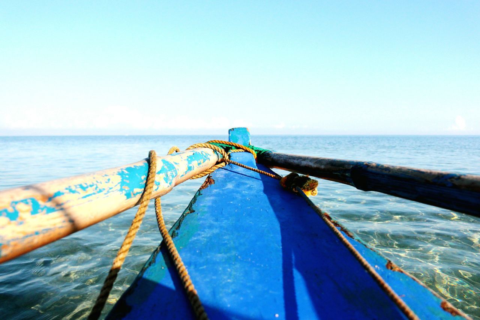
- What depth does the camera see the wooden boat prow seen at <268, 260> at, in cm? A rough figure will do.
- 60 cm.
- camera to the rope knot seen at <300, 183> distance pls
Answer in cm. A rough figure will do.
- 89 cm.
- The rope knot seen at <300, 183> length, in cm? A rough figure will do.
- 11 cm.
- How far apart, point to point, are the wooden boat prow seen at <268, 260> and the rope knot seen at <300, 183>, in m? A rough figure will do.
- 0.34 m.
